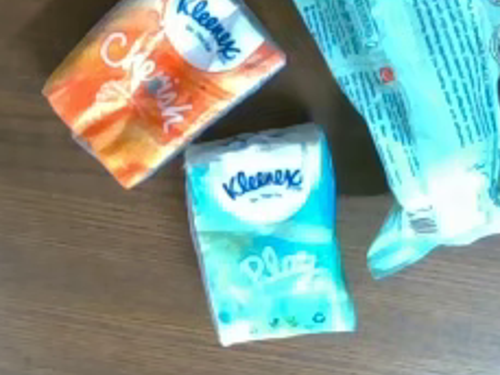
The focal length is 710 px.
Check the length of the orange packet at x=175, y=57. Report lengths in mm. It comes to about 78 mm.
How wide does the hand have to open to take the teal Kleenex pack at x=263, y=190? Report lengths in mm. 50 mm wide.
To pick up the orange packet at x=175, y=57, how wide is it across? Report lengths in mm. It's about 53 mm across.
If I'm looking through this camera, how far away is the teal Kleenex pack at x=263, y=190? Report lengths in mm. 251 mm from the camera.
Give the true size of the teal Kleenex pack at x=263, y=190 along its longest axis. Report lengths in mm. My estimate is 75 mm.
How far is the orange packet at x=175, y=57 from the teal Kleenex pack at x=263, y=190? Report lengths in mm. Around 56 mm, point to point.
